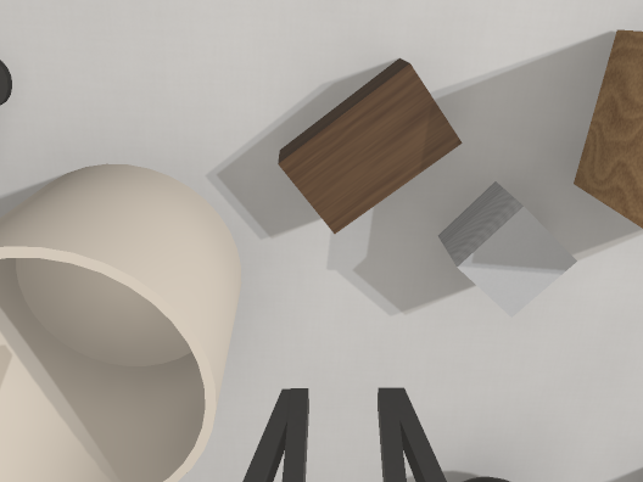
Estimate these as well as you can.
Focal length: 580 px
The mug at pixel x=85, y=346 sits 24.0cm from the camera.
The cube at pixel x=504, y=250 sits 20.1cm from the camera.
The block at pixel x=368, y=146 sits 19.6cm from the camera.
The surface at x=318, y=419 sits 26.3cm from the camera.
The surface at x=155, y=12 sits 19.8cm from the camera.
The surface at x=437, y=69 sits 20.8cm from the camera.
